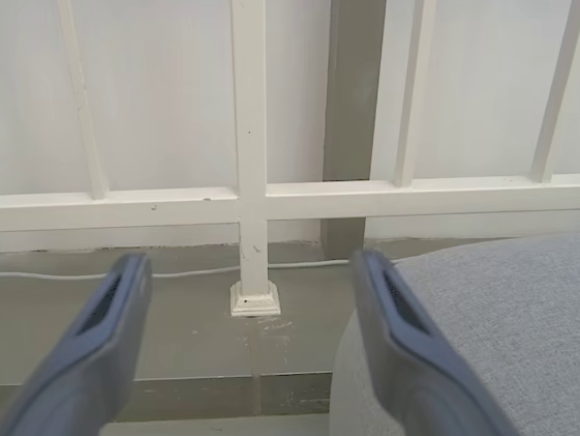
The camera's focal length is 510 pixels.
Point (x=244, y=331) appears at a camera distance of 0.705 m.
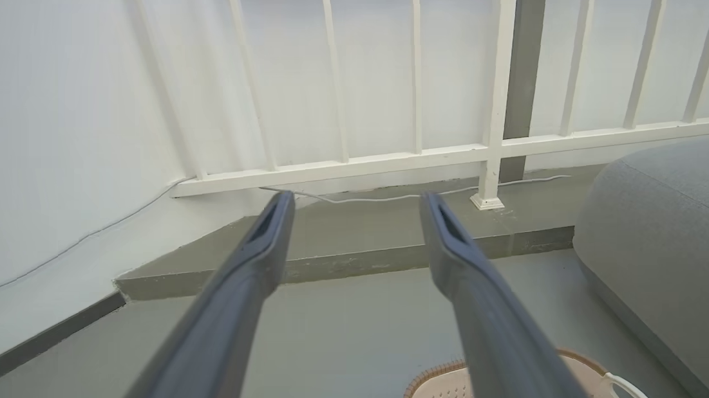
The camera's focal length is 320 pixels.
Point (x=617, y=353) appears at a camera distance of 0.585 m.
